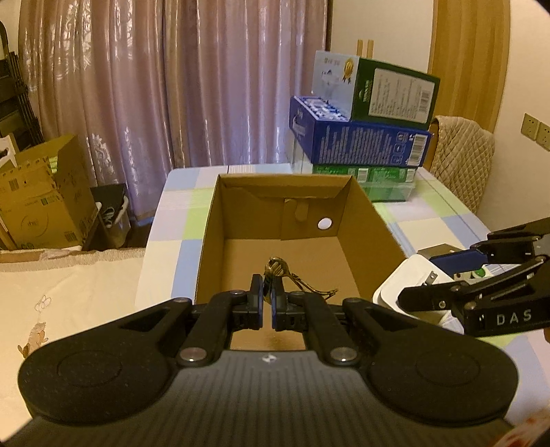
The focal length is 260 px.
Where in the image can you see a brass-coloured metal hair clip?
[282,273]

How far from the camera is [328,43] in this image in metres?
1.15

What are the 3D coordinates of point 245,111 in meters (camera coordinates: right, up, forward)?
(-0.129, 0.593, 1.350)

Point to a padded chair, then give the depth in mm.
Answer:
(461,155), 697 mm

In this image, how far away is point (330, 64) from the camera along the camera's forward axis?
48.0cm

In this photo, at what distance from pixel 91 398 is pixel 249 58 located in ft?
4.70

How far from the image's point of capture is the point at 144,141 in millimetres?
1337

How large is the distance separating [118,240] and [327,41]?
1612 millimetres

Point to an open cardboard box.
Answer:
(219, 213)

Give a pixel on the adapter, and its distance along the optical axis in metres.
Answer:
[406,285], 0.172 metres

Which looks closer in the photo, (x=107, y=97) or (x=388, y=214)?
(x=388, y=214)

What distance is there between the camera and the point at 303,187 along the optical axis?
0.39 metres

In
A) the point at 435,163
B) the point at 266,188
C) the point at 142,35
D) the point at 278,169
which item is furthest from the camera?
the point at 142,35

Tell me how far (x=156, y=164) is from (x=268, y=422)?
1.60 meters

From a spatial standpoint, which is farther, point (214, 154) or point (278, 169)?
point (214, 154)

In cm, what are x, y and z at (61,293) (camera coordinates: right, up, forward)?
(-66.1, -24.2, 59.2)

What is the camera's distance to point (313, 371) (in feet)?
0.17

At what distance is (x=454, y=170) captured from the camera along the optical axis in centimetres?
71.7

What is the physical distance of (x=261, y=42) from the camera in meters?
1.12

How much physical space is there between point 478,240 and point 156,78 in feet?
4.93

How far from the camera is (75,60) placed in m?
0.91
